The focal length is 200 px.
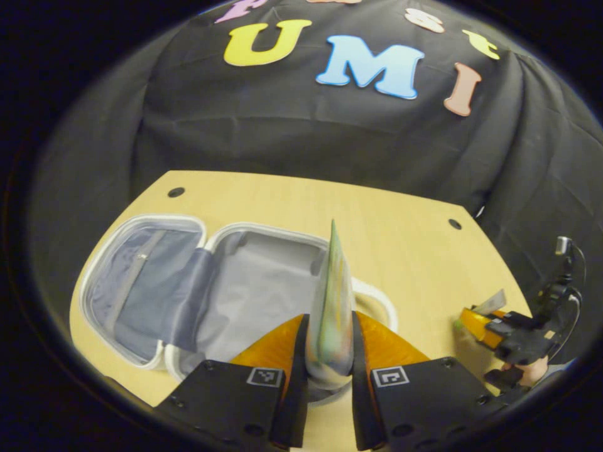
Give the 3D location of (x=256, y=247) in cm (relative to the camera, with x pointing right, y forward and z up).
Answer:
(-8.7, 37.6, -4.6)

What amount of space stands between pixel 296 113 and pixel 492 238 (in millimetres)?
1063

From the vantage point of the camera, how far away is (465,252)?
0.437 meters

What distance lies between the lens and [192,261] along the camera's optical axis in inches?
10.93

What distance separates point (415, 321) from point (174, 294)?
40.3 centimetres

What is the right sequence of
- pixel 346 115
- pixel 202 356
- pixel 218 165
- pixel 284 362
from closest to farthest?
pixel 284 362
pixel 202 356
pixel 346 115
pixel 218 165

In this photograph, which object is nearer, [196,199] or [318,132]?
[196,199]

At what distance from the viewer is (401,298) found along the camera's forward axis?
1.071 ft

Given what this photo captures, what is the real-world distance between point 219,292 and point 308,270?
16.9cm

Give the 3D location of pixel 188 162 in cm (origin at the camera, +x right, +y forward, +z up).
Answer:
(-59.8, 88.2, 36.7)

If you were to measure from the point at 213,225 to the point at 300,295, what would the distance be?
0.938 feet

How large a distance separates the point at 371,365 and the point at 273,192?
0.589 m

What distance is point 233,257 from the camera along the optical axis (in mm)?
372

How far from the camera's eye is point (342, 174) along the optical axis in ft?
2.737

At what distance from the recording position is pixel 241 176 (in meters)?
0.695

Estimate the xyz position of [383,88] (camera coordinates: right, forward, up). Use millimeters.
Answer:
(293, 566, 623)

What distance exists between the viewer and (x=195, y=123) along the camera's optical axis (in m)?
0.752

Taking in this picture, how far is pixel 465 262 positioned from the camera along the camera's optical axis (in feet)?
1.333

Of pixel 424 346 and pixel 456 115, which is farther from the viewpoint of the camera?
pixel 456 115

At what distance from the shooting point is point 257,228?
0.356m

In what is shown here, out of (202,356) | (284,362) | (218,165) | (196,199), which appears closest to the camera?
(284,362)

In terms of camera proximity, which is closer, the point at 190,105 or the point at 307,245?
the point at 307,245

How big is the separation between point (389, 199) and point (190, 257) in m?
0.624
